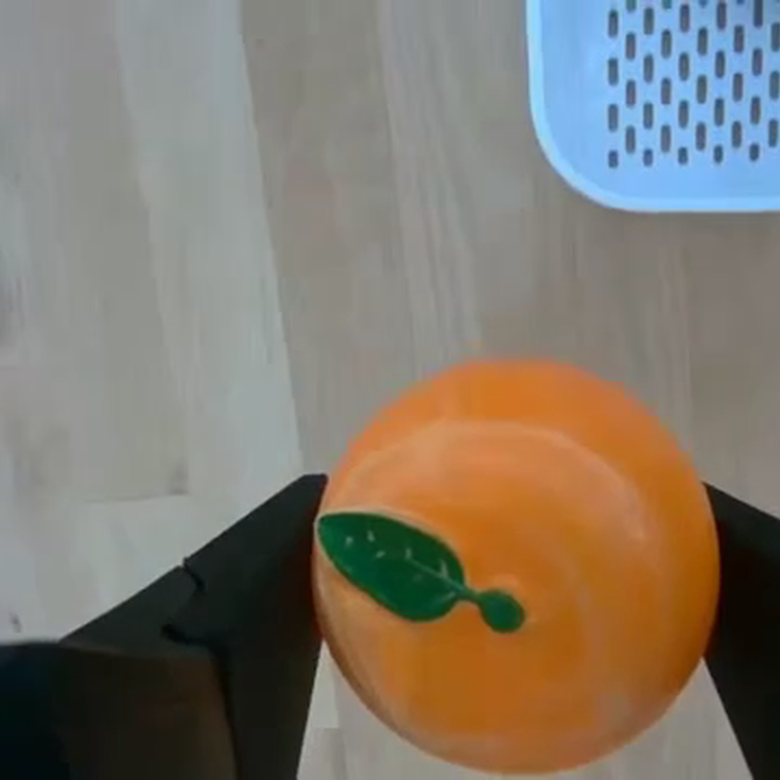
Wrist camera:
Question: Which vertical line of a 3x3 composition grid lies farther from the white perforated plastic tupperware: left or right?
(A) right (B) left
Answer: B

Question: If the orange at 516,555 stays put and the white perforated plastic tupperware is nudged sideways toward it, is the white perforated plastic tupperware nudged left or right?
(A) right (B) left
Answer: B

Question: Suppose a person claims the orange at 516,555 is closer to the lens than the white perforated plastic tupperware. Is that person right or wrong?
(A) wrong (B) right
Answer: B

Question: Sweeping a ruler's edge bottom-to-top across the picture, which object does it meet first, the white perforated plastic tupperware or the orange at 516,555?
(A) the orange (B) the white perforated plastic tupperware
Answer: A

Question: If a depth map placed the orange at 516,555 at the distance where the white perforated plastic tupperware really is, would the mapped distance for the orange at 516,555 be too low or too high?
(A) too high (B) too low
Answer: A

